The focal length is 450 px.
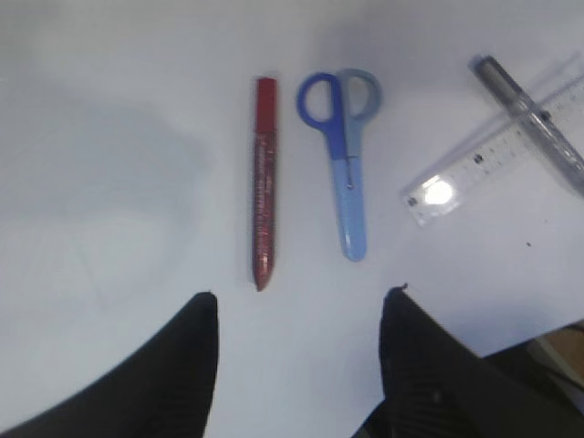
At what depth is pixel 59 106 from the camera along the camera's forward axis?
0.26 m

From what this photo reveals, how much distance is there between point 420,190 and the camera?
0.977ft

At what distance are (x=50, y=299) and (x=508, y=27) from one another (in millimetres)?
337

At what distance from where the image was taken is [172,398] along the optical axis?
82 millimetres

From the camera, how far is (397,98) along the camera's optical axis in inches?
11.48

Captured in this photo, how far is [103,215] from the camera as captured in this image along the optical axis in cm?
27.2

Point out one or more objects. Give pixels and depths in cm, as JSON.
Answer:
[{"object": "red glue pen", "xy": [265, 182], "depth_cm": 27.3}]

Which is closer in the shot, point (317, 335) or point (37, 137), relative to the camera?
point (37, 137)

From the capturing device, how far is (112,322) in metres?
0.28

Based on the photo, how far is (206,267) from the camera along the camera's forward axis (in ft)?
0.93

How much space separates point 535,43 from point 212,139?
0.22 meters

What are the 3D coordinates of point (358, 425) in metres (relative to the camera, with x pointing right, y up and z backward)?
(0.044, -0.148, -0.303)

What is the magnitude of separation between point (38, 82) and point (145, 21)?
0.233ft

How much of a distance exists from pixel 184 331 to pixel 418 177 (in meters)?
0.23

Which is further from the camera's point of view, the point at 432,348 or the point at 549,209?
the point at 549,209

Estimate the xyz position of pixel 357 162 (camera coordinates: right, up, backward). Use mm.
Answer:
(41, 26, -285)

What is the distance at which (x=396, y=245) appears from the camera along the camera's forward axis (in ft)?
0.98

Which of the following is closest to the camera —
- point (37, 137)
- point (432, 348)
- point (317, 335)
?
point (432, 348)
